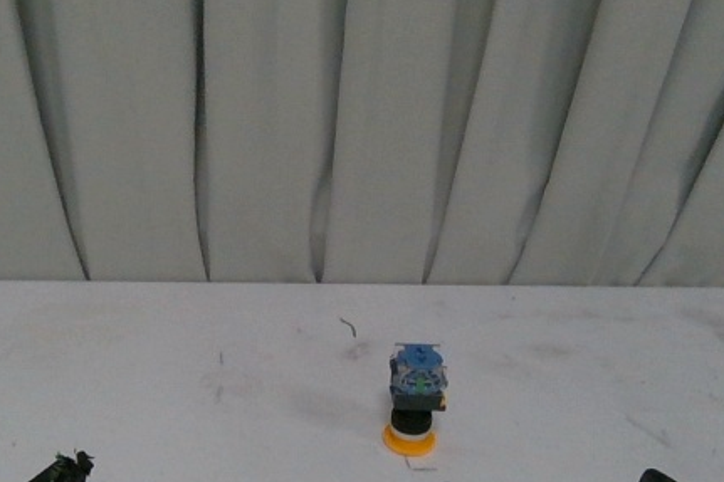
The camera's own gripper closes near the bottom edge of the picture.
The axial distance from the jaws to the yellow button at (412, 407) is 29.6 centimeters.
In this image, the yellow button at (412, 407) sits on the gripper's right.
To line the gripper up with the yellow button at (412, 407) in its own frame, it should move 7.5 centimeters right and 21.4 centimeters down.
